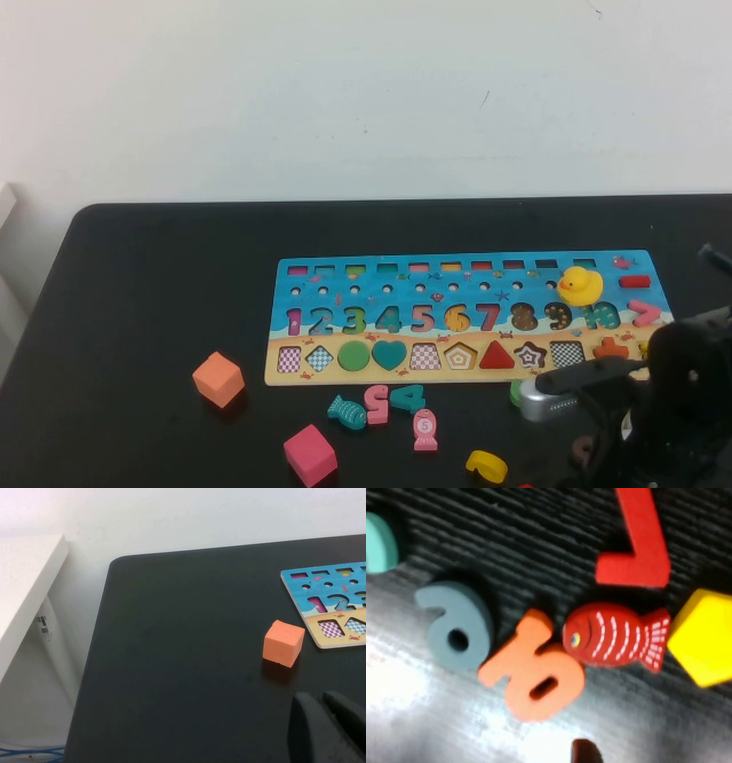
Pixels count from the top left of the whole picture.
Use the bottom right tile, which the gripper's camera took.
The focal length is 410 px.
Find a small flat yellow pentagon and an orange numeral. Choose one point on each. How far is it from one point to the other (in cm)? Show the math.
Small flat yellow pentagon: pixel (706, 633), depth ≈ 15.3 cm
Orange numeral: pixel (533, 667), depth ≈ 17.3 cm
Offset in the image plane ≈ 6.5 cm
Depth offset = 17.3 - 15.3 = 2.0 cm
Total distance = √(offset in the image plane² + depth offset²) = √(6.5² + 2.0²) = 6.8 cm
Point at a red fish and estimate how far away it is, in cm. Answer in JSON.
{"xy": [615, 639], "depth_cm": 15.9}
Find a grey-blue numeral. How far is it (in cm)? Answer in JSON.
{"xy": [455, 624], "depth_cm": 17.0}
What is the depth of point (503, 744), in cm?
20.1
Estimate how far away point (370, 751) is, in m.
0.216
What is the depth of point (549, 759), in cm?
20.0
